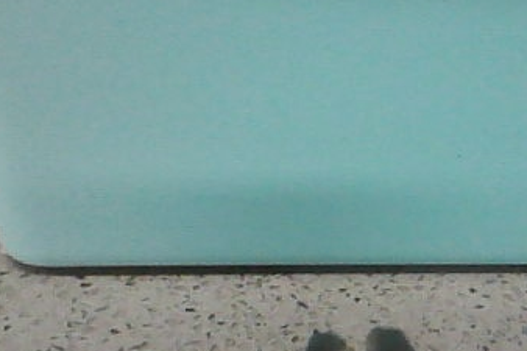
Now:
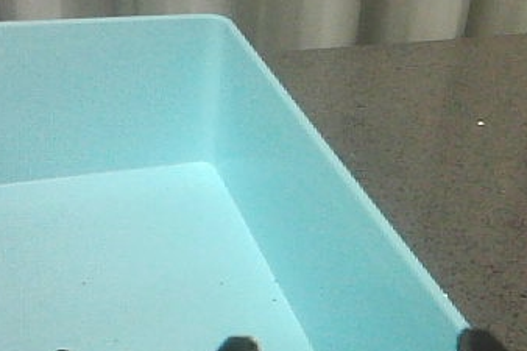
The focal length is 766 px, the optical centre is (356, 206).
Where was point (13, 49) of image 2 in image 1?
out of view
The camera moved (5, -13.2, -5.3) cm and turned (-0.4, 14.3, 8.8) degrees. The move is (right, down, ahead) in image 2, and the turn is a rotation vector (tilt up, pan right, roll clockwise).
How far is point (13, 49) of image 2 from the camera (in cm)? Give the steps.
In image 1: out of view, so can't triangulate
Depth by eye: about 42.2 cm
